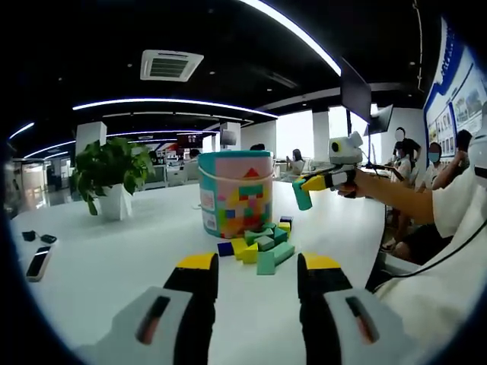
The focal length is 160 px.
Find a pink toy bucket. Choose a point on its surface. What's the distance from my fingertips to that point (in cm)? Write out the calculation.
Where the fingertips would meet: at (250, 246), depth ~ 12.4 cm
Pink toy bucket: at (234, 193), depth ~ 34.4 cm
Forward = object depth - fingertip depth = 34.4 - 12.4 = 22.0 cm
Right of the fingertips ~ -3.9 cm
Down from the fingertips ~ -3.2 cm
Straight-line distance = sqrt(forward**2 + right**2 + down**2) = sqrt(22.0**2 + (-3.9)**2 + (-3.2)**2) = 22.6 cm
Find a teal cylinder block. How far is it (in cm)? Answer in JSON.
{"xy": [302, 194], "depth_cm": 29.8}
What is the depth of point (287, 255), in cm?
27.7
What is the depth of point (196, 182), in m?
2.61
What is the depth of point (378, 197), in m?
0.31
